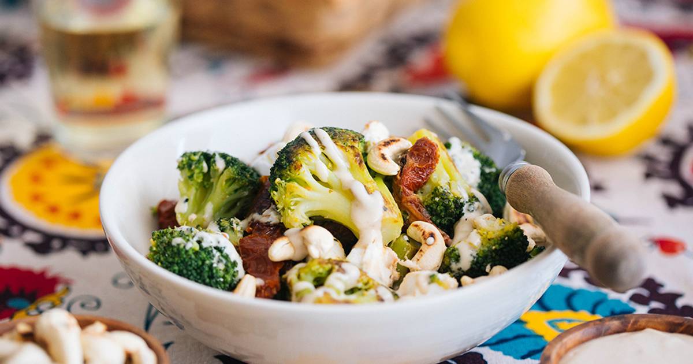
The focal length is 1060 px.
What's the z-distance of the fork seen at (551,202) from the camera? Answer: 36 cm
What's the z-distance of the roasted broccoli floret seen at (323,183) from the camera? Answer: 39 cm
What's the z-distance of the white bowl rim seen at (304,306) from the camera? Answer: 33 cm
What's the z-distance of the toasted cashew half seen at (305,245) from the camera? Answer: 37 cm
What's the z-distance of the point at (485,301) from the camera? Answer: 34 cm
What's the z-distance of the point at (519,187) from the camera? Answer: 38 cm
